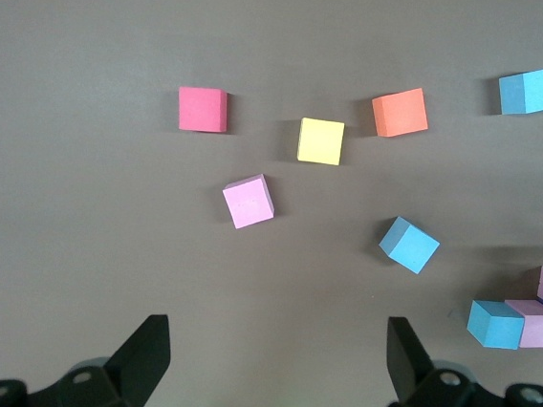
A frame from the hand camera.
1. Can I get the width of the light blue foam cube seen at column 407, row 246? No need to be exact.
about 8 cm
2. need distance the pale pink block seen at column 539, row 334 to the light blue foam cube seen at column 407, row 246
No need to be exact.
about 29 cm
